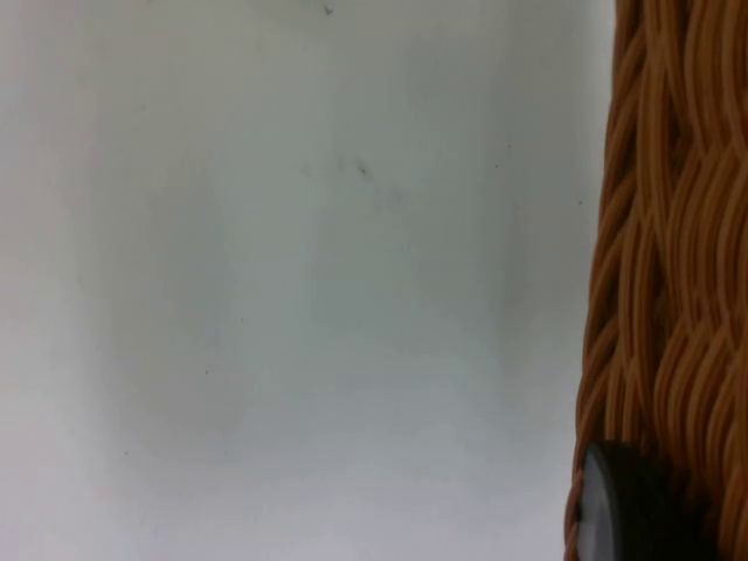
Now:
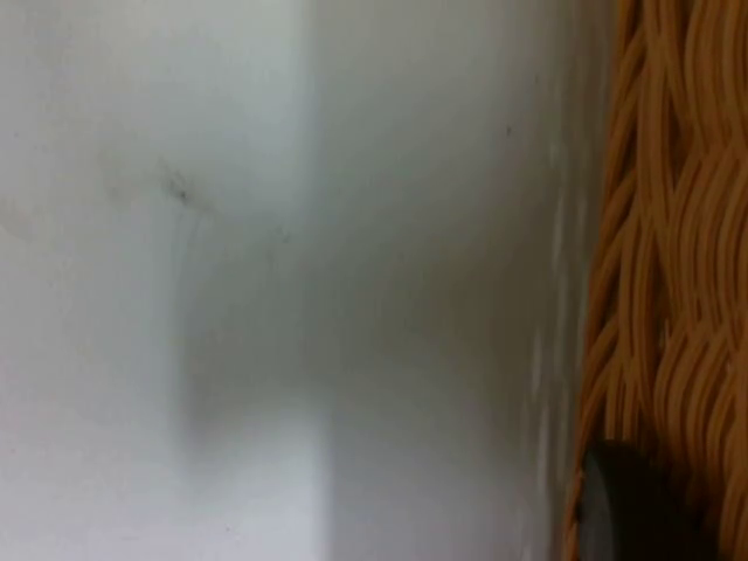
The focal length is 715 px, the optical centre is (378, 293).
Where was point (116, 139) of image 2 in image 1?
[340, 148]
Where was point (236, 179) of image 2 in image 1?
[380, 171]
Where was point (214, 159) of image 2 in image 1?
[373, 162]
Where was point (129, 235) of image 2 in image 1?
[338, 186]
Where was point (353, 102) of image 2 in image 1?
[429, 147]
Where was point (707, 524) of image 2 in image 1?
on the gripper
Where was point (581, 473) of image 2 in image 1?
on the gripper
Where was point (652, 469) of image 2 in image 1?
on the gripper
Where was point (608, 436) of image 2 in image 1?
on the gripper
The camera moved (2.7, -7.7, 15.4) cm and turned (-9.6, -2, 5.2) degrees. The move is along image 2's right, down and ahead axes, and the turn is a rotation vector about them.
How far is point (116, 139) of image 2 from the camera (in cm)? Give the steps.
Match in image 1: (340, 148)
Lens distortion: small
With the camera's turn undone = (340, 148) rotated by (9.6, 2, -5.2) degrees = (345, 21)
Disparity in x = 345 - 116 = 229 px
Pixels from centre = 345 - 378 = -33 px
Depth = (focal length * move right - pixels from centre * move ahead) / disparity = (715 * 2.7 - (-33) * 15.4) / 229 = (1930.5 - (-508.2)) / 229 = 2438.7 / 229 = 10.6 cm
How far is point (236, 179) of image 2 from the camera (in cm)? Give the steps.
Match in image 1: (380, 171)
Lens distortion: small
With the camera's turn undone = (380, 171) rotated by (9.6, 2, -5.2) degrees = (388, 42)
Disparity in x = 388 - 236 = 152 px
Pixels from centre = 388 - 378 = 10 px
Depth = (focal length * move right - pixels from centre * move ahead) / disparity = (715 * 2.7 - 10 * 15.4) / 152 = (1930.5 - 154) / 152 = 1776.5 / 152 = 11.7 cm
